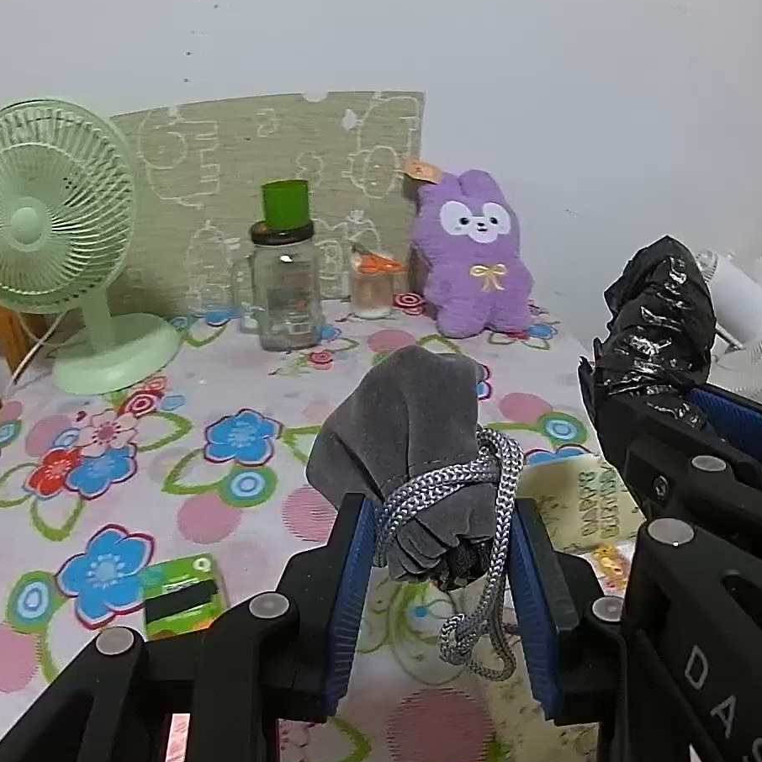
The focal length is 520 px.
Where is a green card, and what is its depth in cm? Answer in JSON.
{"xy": [182, 600], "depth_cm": 26.8}
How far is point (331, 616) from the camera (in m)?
0.07
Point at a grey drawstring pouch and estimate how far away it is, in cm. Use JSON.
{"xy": [409, 427], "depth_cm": 12.1}
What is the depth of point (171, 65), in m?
0.49
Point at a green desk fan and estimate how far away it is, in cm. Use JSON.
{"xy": [43, 225], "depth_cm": 34.7}
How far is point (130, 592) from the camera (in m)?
0.29
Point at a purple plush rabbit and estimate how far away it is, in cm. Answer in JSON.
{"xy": [476, 255], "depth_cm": 60.0}
